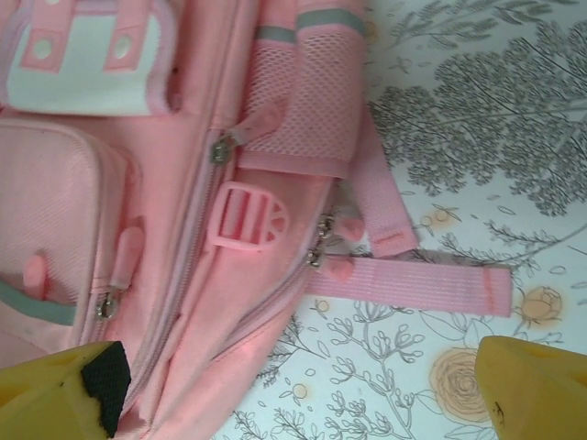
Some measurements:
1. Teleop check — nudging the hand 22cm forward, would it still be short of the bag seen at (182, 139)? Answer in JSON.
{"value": false}
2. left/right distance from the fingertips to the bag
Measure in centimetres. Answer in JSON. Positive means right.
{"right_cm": -5.9}
